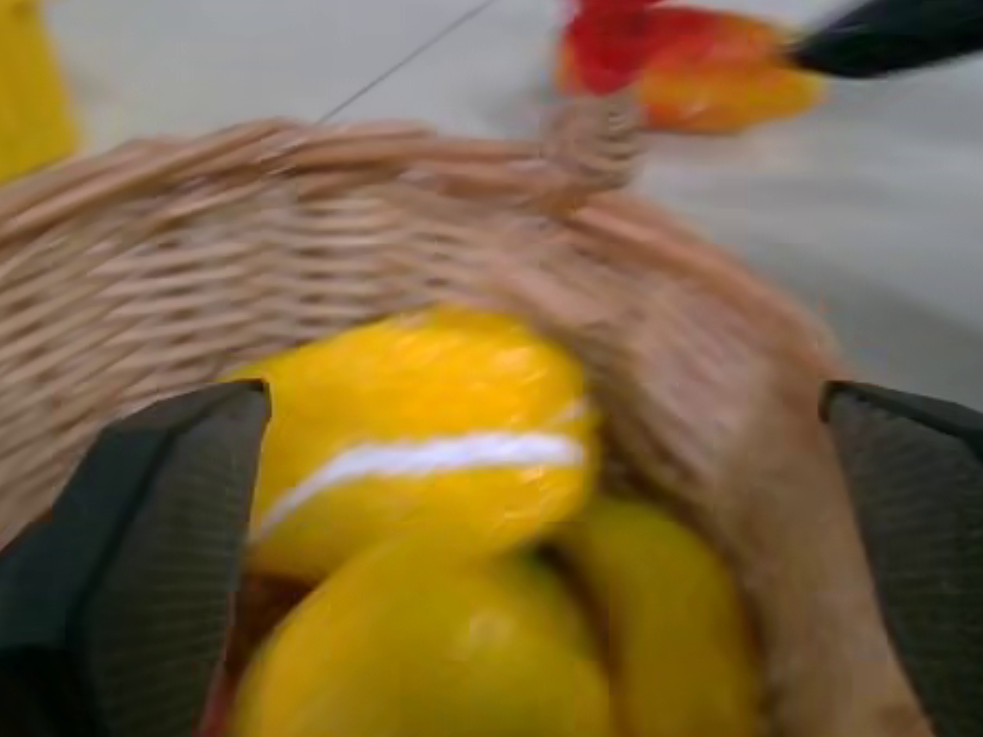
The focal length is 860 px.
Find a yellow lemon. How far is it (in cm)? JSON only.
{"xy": [422, 722], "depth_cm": 13.9}
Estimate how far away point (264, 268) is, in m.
0.214
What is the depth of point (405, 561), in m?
0.164
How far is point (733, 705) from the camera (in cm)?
15.8
